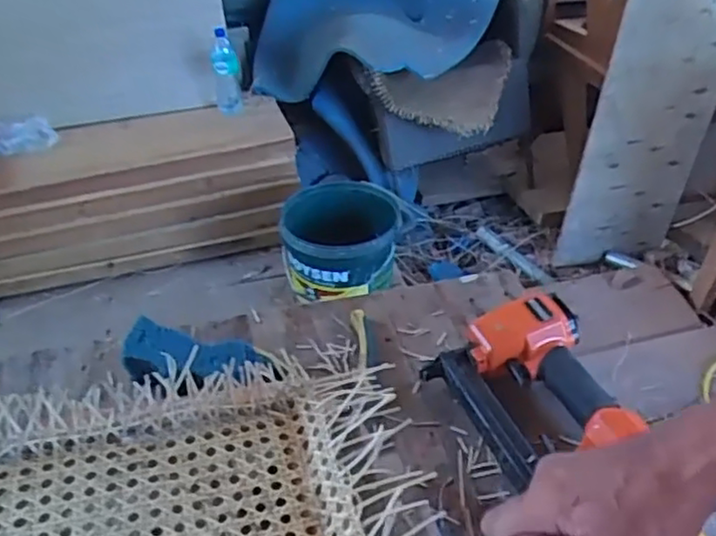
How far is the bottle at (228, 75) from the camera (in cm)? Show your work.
Edge pixels: (220, 26), (232, 113)
True size ≈ 23.3 cm
Apparent size = √((232 − 220)² + (113 − 26)²) = 88 px
Focal length ≈ 670 px
Depth = focal length × true size ÷ apparent size = 670 × 23.3 ÷ 88 = 177.4 cm
